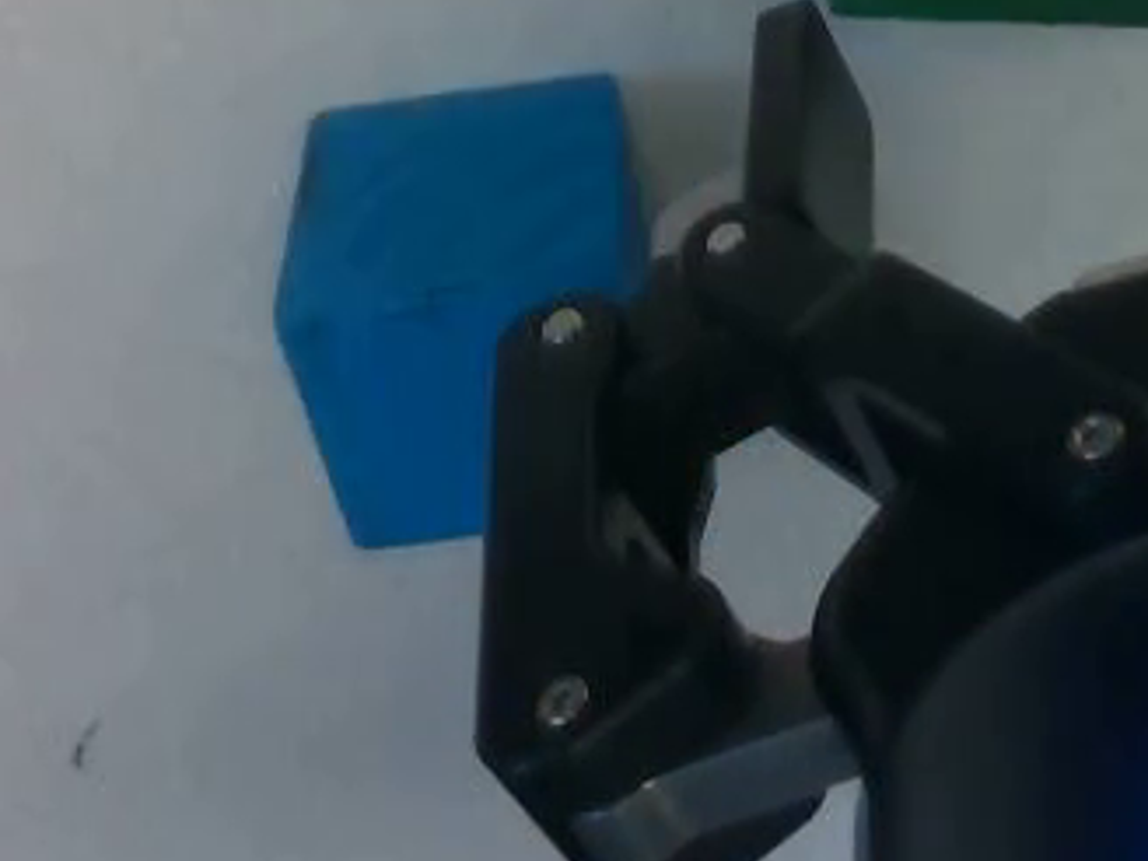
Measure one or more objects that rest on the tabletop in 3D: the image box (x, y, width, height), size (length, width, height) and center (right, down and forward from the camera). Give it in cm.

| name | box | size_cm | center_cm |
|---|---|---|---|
| blue cube | [276, 77, 372, 469] | [5.0, 4.7, 5.1] | [-1.1, -2.1, 33.5] |

